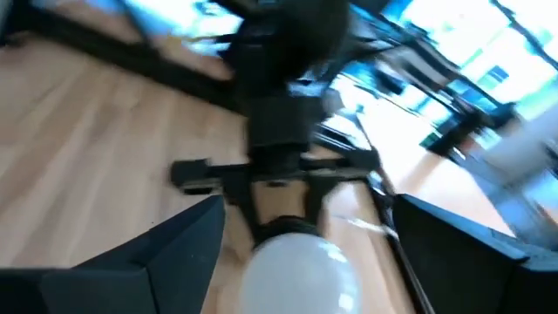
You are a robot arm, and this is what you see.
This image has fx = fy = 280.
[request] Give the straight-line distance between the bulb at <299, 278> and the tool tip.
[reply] 0.038 metres.
